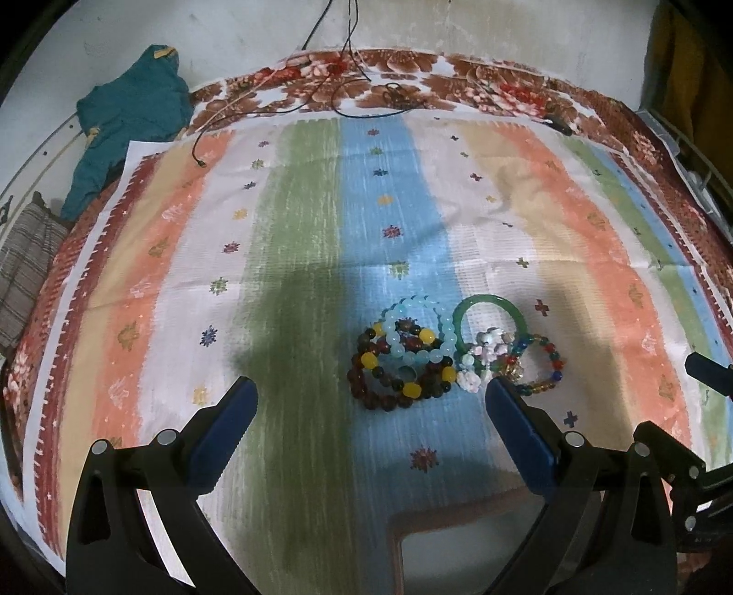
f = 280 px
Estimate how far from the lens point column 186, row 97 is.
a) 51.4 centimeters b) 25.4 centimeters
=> a
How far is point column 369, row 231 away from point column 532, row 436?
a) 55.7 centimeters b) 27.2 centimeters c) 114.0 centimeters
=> b
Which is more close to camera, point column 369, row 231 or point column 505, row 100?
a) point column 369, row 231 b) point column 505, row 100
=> a
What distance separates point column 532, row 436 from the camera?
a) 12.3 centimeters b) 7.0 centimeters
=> b
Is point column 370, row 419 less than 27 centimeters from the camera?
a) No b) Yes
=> b
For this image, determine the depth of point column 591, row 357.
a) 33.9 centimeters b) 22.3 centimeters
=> b
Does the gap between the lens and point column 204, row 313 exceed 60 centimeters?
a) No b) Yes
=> a
